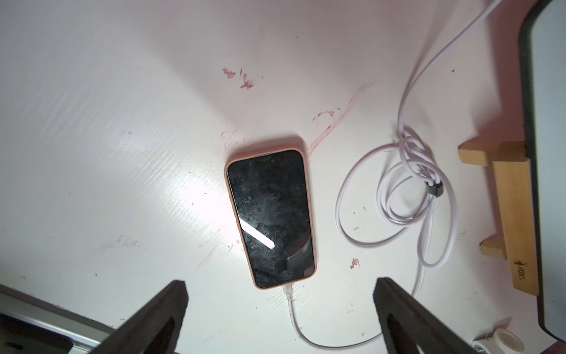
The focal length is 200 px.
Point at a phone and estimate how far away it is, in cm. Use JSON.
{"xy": [266, 177], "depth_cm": 18.3}
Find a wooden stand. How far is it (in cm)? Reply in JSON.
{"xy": [504, 156], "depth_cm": 17.2}
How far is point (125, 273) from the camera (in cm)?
20.2
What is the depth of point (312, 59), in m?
0.166
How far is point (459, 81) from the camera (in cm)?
19.4
